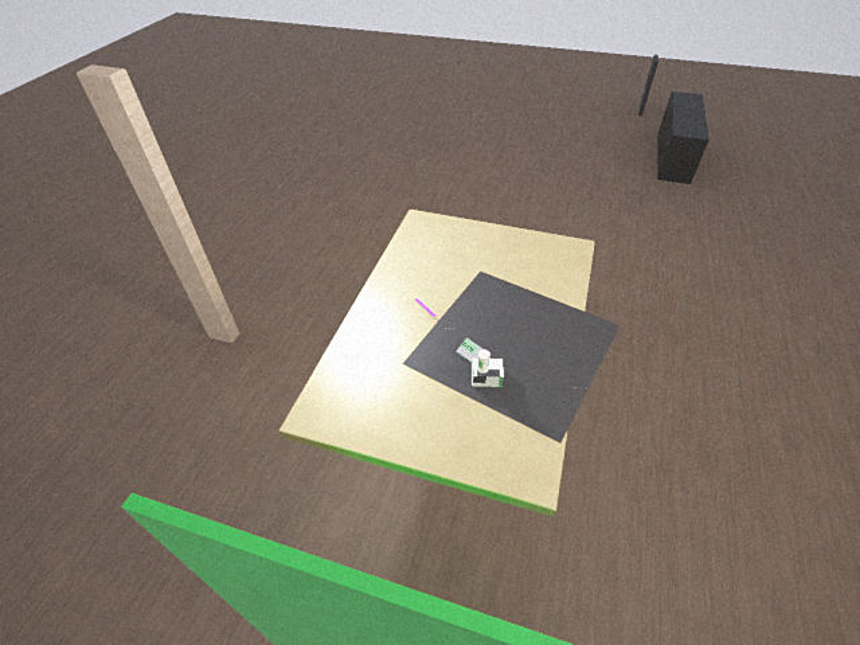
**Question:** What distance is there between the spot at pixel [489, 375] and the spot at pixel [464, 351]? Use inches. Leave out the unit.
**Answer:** 4.1

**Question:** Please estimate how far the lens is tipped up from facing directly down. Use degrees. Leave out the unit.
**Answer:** 43

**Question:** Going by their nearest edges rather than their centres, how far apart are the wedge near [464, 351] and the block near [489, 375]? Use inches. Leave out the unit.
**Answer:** 0.5

